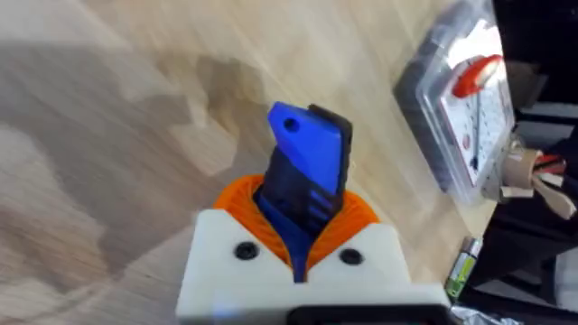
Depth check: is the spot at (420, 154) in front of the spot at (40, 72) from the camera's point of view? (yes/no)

no

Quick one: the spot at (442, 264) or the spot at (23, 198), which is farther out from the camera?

the spot at (442, 264)

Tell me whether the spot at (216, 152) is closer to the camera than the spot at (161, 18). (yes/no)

no

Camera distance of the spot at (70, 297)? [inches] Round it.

6 inches

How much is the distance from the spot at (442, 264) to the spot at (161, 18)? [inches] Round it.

19 inches

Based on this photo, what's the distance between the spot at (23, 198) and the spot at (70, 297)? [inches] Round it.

2 inches

